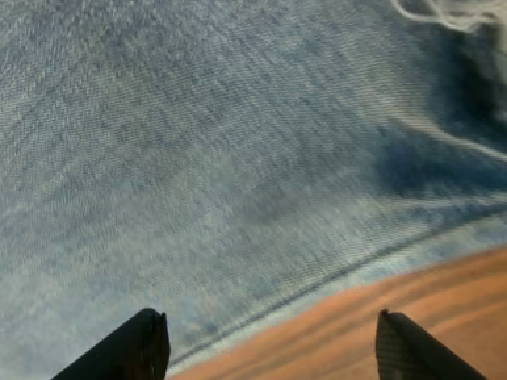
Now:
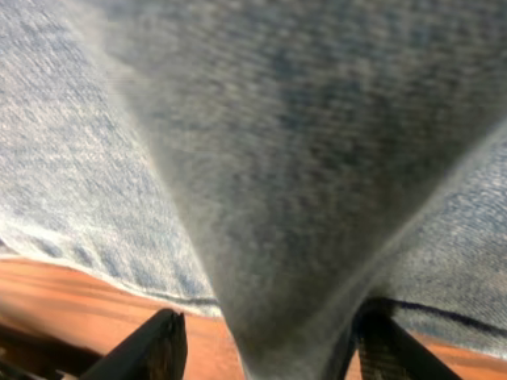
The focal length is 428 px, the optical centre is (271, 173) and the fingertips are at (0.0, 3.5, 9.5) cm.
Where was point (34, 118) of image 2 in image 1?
[10, 287]
